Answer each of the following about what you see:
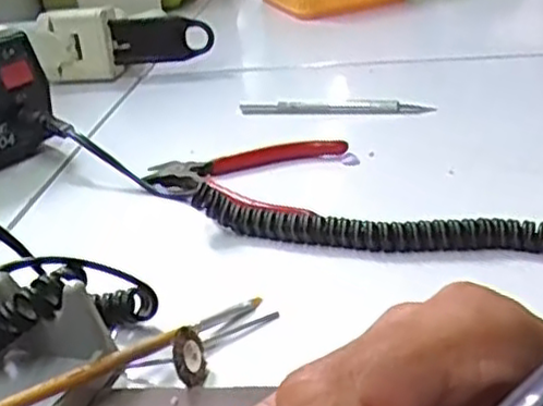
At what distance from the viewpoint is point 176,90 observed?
67.1 cm

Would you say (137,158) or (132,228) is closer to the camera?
(132,228)

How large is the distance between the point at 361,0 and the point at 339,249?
1.581 ft

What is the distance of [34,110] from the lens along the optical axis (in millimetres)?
519

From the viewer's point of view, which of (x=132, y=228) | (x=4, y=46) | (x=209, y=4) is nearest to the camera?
(x=132, y=228)

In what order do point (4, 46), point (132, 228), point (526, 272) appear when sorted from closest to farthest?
1. point (526, 272)
2. point (132, 228)
3. point (4, 46)

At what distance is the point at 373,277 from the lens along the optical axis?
0.376 m

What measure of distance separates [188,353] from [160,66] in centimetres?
40.8

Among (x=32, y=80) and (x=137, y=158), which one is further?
(x=137, y=158)

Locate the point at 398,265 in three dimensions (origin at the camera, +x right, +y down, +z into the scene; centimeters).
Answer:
(6.2, 3.1, 37.0)

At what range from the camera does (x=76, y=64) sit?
2.168 ft

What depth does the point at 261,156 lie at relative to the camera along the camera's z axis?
1.546ft

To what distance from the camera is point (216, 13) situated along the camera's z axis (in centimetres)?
95.1

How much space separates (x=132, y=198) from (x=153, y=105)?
0.231 m

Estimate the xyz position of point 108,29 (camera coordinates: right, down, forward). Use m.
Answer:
(-0.136, -0.144, 0.653)

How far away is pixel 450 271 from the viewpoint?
0.364m

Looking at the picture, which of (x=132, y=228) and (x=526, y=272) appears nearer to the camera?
(x=526, y=272)

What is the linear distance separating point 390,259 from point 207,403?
0.420 ft

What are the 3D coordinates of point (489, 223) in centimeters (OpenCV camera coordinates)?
(10.4, 1.0, 36.2)

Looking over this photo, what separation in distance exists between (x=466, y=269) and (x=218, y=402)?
0.474 feet

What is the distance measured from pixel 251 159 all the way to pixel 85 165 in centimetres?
11.1

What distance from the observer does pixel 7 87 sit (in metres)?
0.505

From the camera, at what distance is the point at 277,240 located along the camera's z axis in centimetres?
39.2
